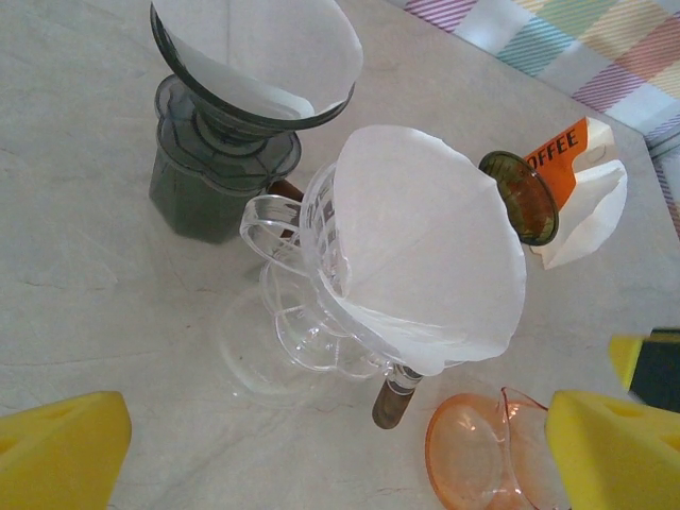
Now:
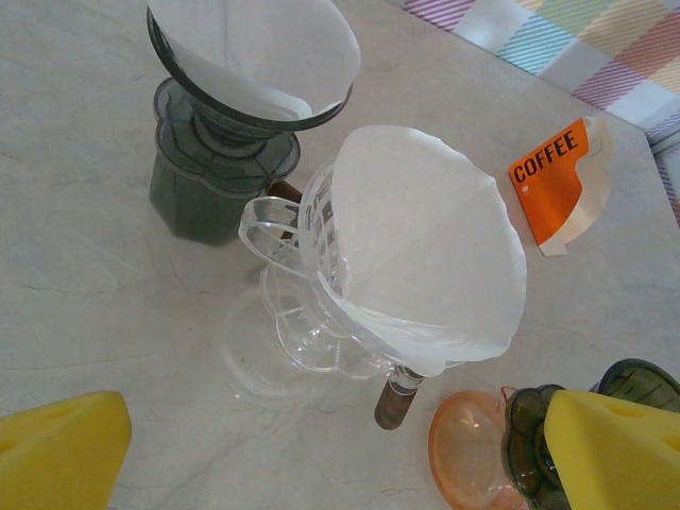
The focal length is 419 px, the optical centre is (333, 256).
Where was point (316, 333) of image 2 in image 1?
[315, 331]
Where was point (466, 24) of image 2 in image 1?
[468, 26]
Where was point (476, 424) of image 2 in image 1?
[473, 427]
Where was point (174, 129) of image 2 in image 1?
[175, 126]
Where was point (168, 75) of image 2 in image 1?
[170, 73]
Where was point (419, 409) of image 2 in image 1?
[416, 409]
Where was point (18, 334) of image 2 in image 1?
[17, 329]
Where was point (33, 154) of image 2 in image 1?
[33, 150]
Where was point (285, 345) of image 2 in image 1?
[284, 344]
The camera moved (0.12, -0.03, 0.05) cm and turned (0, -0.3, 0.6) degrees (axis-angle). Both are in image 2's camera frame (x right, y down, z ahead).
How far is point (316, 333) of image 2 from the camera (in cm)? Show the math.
Same point in image 1: (315, 331)
Lens distortion: small
Corrected for the turn = (315, 331) rotated by (0, 0.3, -0.6) degrees = (318, 331)
Shift in x = 318 − 316 = 2 px, too small to triangulate
Depth ≈ 35.0 cm
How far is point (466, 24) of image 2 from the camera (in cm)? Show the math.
Same point in image 1: (468, 26)
Lens distortion: small
Corrected for the turn = (468, 26) rotated by (0, 0.3, -0.6) degrees = (468, 24)
Shift in x = 468 − 466 = 2 px, too small to triangulate
Depth ≈ 62.3 cm
